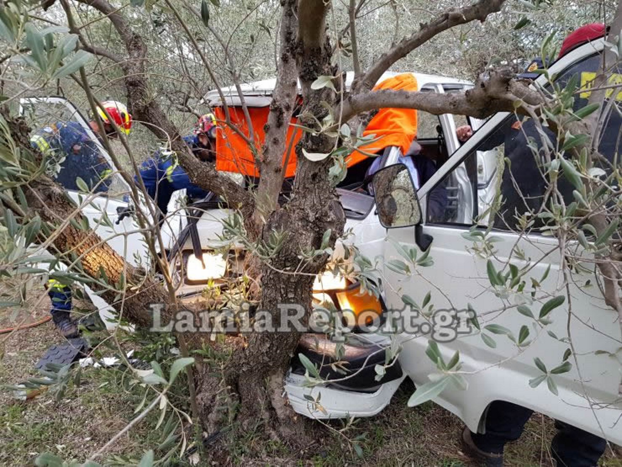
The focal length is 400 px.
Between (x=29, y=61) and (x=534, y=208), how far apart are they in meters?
1.80

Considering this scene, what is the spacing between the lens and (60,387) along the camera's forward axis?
60.6 inches

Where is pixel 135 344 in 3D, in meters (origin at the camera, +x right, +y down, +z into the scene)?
(-1.54, 0.98, 3.52)

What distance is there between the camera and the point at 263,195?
2295mm

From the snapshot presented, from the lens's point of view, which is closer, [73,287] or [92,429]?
[73,287]

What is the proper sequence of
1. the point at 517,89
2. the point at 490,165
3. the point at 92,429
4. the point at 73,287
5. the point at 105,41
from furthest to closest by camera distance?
the point at 105,41 → the point at 92,429 → the point at 490,165 → the point at 73,287 → the point at 517,89

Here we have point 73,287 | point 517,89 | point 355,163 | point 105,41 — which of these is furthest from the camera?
point 105,41

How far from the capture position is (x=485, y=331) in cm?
198

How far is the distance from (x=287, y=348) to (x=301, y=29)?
5.19 ft

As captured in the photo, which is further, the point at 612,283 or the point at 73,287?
the point at 73,287

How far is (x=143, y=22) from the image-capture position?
3.50 metres

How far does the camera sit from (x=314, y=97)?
168cm

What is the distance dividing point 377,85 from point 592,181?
2.19m

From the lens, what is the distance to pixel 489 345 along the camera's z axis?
1.32 metres

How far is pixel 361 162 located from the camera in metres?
3.53

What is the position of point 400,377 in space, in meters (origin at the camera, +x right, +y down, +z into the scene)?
(0.53, 0.84, 2.35)

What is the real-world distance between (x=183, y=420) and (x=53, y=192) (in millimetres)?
1636

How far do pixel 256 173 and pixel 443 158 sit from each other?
222 cm

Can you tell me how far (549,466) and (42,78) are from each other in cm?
296

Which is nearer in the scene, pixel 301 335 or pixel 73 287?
pixel 73 287

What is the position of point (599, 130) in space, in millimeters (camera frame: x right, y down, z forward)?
(808, -289, 1123)

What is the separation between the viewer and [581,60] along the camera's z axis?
1.60 meters

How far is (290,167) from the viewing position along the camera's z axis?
10.8ft
